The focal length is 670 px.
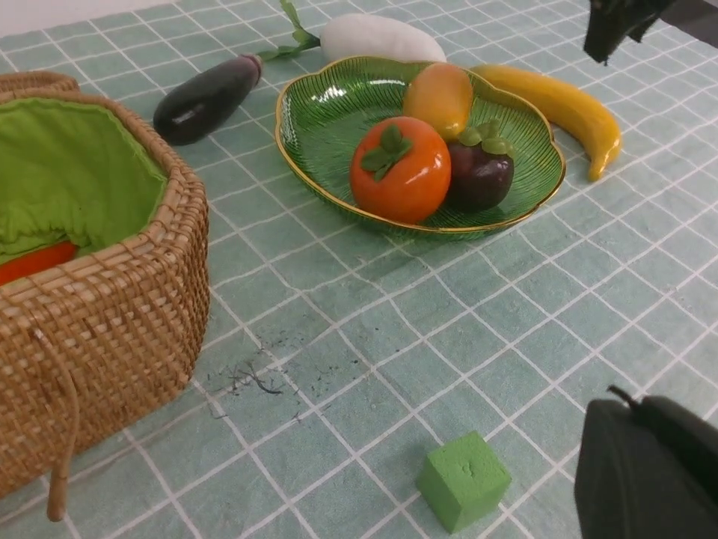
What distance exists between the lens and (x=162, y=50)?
72.3cm

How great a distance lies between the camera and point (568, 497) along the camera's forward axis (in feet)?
1.341

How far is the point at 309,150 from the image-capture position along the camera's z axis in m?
0.616

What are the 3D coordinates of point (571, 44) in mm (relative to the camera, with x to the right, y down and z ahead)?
(277, -293, 884)

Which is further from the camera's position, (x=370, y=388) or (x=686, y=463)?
(x=370, y=388)

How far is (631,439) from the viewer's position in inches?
3.91

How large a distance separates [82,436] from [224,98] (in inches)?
13.15

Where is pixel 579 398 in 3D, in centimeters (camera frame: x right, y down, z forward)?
(15.3, 9.0, 46.7)

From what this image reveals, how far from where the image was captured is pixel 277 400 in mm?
429

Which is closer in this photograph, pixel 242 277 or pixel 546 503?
pixel 546 503

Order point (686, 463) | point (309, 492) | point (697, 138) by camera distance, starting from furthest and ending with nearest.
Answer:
point (697, 138) > point (309, 492) > point (686, 463)

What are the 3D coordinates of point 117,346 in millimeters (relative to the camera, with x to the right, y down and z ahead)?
(-120, 38, 337)

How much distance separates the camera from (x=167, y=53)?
72.2cm

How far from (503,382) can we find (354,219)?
0.565 feet

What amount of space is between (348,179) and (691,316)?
1.008ft

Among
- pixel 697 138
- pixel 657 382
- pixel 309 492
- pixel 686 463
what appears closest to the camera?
pixel 686 463

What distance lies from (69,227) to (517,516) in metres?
0.327

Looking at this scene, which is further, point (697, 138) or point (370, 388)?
point (697, 138)

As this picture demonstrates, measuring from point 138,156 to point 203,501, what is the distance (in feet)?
0.635

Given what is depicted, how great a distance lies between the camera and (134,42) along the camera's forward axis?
28.59 inches

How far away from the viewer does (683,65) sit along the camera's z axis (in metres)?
0.897

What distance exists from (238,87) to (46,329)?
0.375m

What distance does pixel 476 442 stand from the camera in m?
0.384
